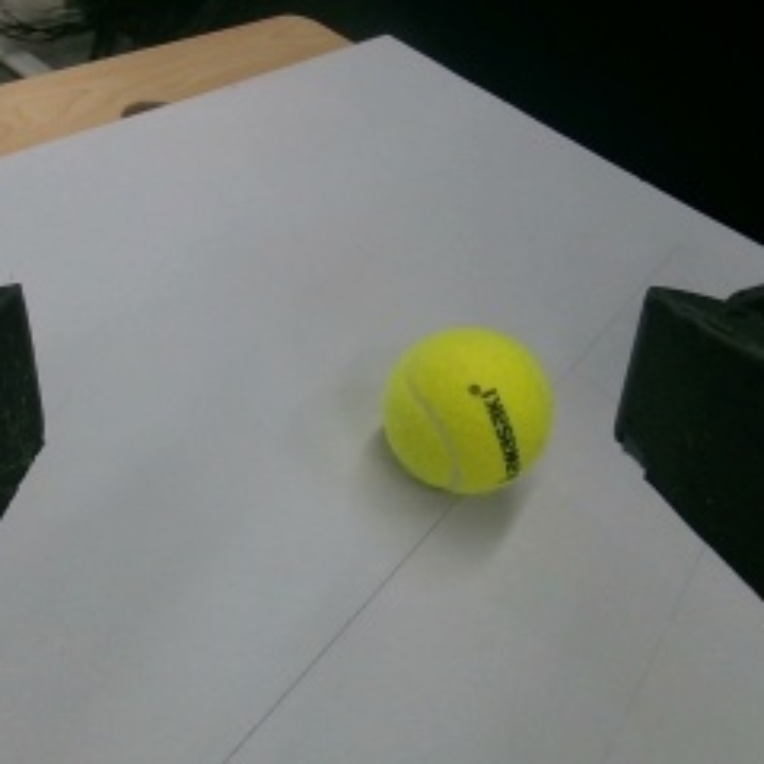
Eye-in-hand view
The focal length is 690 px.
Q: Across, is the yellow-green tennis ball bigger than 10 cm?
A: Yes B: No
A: B
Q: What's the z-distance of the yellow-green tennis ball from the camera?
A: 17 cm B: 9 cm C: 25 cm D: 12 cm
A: C
